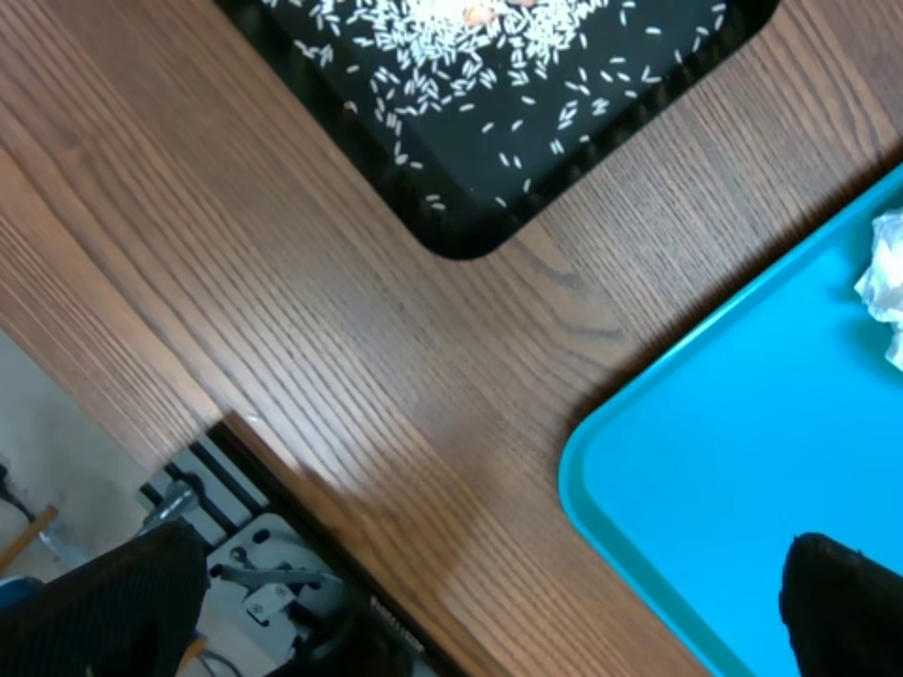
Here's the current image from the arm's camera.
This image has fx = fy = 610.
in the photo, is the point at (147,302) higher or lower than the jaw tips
higher

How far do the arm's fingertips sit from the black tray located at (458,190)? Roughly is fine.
~233 mm

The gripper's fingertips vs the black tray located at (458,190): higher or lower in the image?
lower

